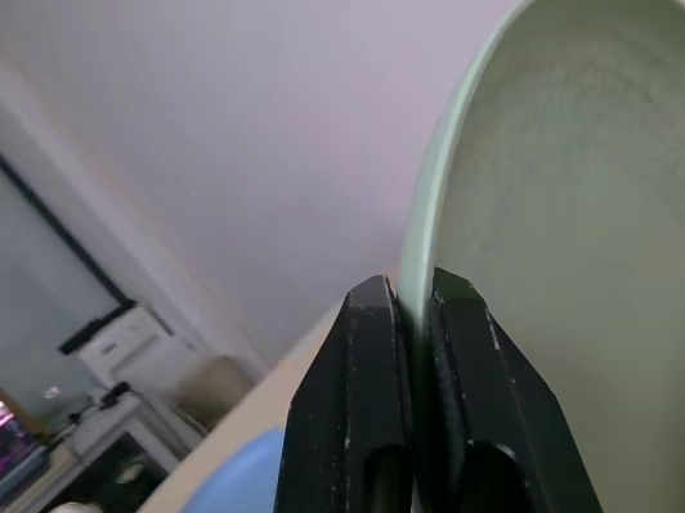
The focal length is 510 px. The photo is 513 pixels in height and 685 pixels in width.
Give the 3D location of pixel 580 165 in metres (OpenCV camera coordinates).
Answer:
(0.069, -0.027, 0.146)

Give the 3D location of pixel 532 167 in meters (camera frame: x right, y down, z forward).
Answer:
(0.050, -0.023, 0.133)

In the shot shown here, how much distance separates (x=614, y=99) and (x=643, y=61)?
15mm

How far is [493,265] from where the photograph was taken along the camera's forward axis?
0.122 metres

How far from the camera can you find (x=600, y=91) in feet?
0.482

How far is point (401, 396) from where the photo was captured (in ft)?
0.211

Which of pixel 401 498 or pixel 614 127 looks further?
pixel 614 127

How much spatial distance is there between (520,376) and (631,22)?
0.126 meters

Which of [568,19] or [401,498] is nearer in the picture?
[401,498]

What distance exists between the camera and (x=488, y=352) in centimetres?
6.8

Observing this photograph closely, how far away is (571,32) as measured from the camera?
131mm

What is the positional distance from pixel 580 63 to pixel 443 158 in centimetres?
8.3

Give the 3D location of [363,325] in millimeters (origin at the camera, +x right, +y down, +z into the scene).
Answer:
(3, 10, 73)

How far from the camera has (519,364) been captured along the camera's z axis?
0.067 m

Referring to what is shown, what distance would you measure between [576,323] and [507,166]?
0.050m

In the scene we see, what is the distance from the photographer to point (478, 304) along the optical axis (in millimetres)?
75

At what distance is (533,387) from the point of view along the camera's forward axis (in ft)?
0.214

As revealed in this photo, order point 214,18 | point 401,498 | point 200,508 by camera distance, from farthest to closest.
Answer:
point 214,18, point 200,508, point 401,498

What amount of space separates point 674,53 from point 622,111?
0.083 feet

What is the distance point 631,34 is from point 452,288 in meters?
0.117

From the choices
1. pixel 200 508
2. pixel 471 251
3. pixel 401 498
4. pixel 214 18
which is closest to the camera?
pixel 401 498

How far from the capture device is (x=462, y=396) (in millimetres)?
63

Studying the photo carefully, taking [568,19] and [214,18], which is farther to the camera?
[214,18]
